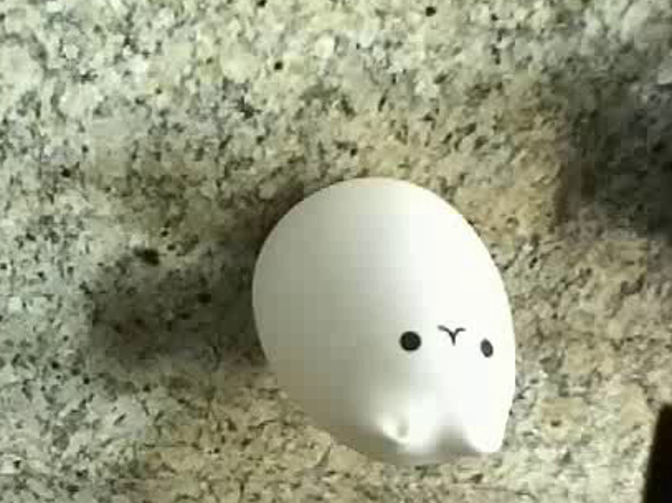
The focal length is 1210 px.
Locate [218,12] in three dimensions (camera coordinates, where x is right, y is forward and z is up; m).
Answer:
(-0.055, 0.571, 0.111)

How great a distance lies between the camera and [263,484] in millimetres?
738

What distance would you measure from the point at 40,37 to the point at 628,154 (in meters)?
0.31

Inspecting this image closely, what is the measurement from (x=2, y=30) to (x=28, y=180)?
0.08 meters

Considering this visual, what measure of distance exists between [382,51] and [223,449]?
25.8cm

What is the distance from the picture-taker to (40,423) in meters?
0.67

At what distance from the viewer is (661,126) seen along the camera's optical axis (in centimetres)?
67.1

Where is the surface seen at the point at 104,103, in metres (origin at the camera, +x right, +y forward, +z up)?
(-0.111, 0.579, 0.072)

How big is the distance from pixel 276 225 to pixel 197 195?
0.05 m

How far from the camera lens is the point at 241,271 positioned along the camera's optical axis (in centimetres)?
65.1

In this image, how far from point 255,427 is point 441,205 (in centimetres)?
18.1

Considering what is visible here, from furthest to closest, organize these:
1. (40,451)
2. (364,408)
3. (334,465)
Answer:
(334,465)
(40,451)
(364,408)

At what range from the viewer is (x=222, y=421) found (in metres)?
0.71

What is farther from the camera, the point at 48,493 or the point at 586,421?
the point at 586,421

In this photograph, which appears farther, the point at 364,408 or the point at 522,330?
the point at 522,330

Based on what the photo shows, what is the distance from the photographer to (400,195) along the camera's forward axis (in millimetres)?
620

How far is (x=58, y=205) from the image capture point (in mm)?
602

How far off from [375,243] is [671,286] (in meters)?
0.23

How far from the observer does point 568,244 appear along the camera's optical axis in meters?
0.70

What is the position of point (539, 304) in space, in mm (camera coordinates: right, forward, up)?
(111, 716, -31)

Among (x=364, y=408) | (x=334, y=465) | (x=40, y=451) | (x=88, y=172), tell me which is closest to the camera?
(x=364, y=408)

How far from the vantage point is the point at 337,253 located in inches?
22.79

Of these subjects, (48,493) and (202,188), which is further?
(48,493)
